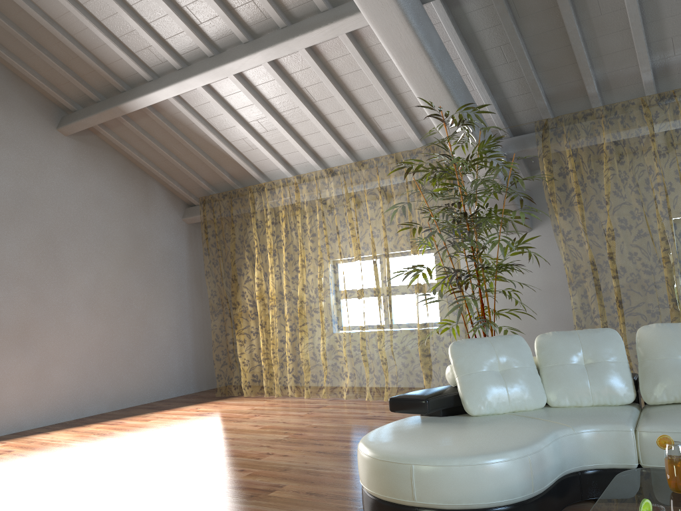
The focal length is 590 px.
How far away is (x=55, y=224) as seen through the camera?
6.54m

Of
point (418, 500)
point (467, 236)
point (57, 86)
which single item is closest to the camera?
point (418, 500)

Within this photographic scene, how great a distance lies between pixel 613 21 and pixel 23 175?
19.1 feet

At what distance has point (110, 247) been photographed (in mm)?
7098

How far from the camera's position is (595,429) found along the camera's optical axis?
2812 mm

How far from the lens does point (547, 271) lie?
6.15 m

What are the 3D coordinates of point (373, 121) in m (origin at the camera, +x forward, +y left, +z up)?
(6.01, -0.34, 1.36)

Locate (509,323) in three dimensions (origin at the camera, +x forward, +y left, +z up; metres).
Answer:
(6.35, -1.82, -0.73)

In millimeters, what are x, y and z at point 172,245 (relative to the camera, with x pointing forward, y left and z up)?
(7918, 2255, 138)

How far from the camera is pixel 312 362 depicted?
51.8ft

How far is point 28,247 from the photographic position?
20.5 feet

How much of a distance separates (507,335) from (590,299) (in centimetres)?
747

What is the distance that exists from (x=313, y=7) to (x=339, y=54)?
0.52m

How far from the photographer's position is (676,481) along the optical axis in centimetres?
200

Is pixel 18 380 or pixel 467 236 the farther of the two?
pixel 18 380

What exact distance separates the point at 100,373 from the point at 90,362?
0.18 m

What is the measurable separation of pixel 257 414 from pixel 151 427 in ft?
3.34

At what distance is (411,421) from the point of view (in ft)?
10.4

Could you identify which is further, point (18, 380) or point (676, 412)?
point (18, 380)

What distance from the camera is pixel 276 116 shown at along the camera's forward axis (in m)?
6.16

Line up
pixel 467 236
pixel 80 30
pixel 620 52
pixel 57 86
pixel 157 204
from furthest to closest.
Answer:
pixel 157 204, pixel 57 86, pixel 80 30, pixel 620 52, pixel 467 236

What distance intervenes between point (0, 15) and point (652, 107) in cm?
992

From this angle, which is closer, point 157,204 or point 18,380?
point 18,380
